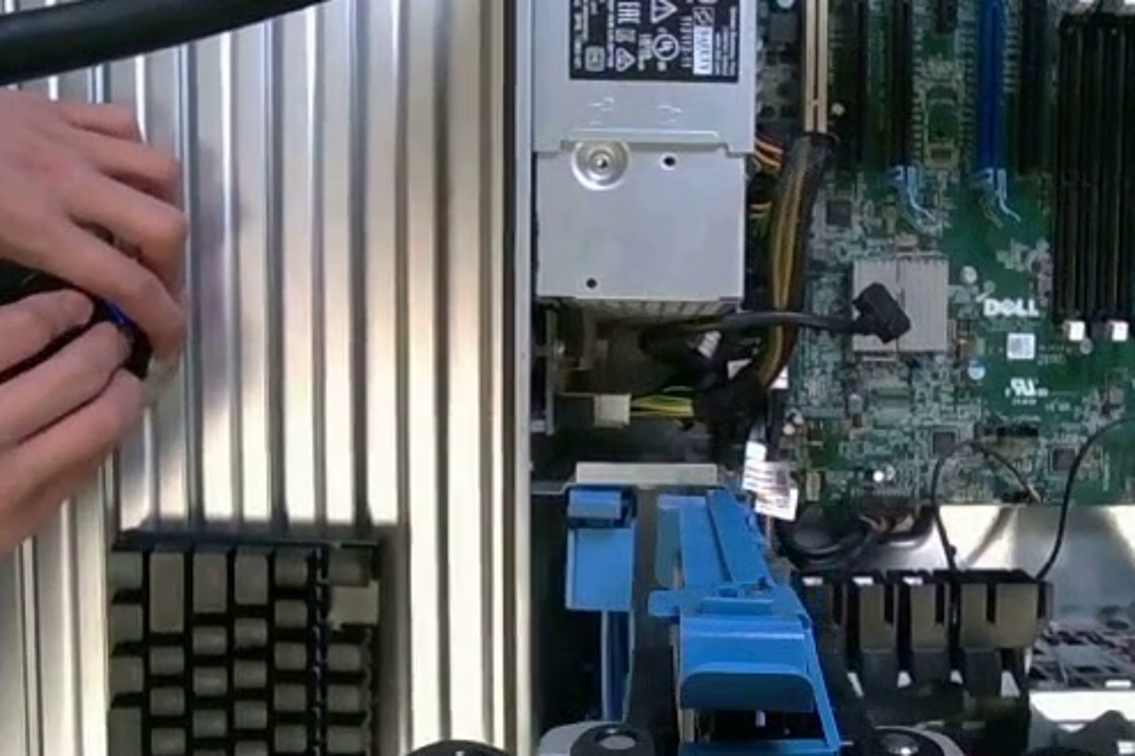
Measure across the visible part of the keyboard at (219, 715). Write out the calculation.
True size ≈ 12.0 cm
Edge pixels: (109, 715), (373, 715)
Apparent size = 373 - 109 = 264 px
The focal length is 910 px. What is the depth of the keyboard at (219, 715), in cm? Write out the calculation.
Distance = focal length · true size / apparent size = 910 · 12.0 / 264 = 41.4 cm
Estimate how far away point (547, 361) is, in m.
0.296
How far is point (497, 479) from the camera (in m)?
0.440
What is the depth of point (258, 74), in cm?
42.9
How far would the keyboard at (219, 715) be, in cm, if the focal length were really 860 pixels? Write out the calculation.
Distance = focal length · true size / apparent size = 860 · 12.0 / 264 = 39.1 cm
